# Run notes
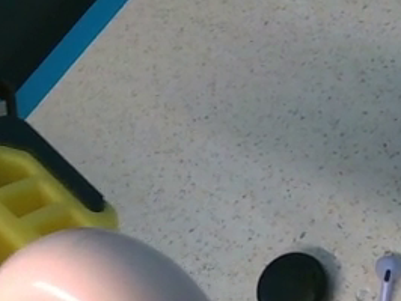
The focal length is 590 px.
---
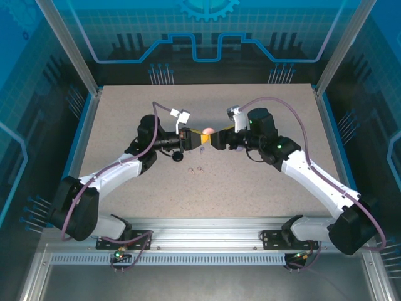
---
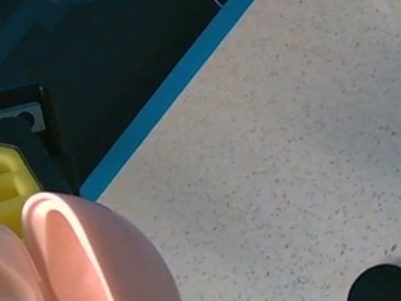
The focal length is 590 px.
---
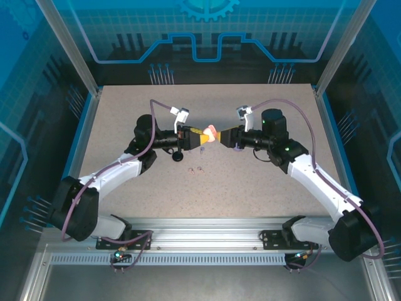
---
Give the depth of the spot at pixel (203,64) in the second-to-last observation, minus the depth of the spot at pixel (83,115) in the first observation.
13.1 centimetres
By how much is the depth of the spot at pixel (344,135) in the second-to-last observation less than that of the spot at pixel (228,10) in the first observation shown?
9.7 centimetres
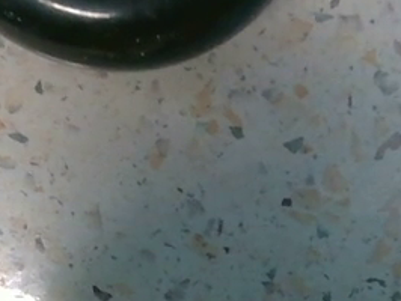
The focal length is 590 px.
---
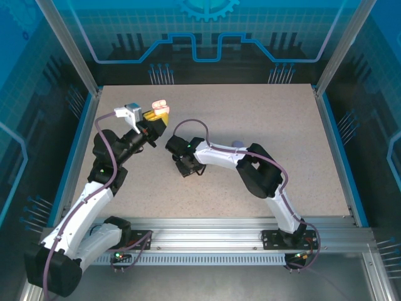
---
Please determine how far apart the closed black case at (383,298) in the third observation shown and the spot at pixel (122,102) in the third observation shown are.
51.1 centimetres
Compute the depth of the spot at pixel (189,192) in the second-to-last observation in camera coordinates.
8.8 centimetres
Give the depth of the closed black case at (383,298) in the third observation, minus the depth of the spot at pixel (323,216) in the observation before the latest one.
27.7 centimetres
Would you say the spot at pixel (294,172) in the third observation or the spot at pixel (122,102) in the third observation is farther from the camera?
the spot at pixel (122,102) in the third observation
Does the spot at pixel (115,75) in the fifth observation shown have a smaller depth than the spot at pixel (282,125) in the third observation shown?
yes
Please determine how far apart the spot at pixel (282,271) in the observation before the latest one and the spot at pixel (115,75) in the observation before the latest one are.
3.8 centimetres
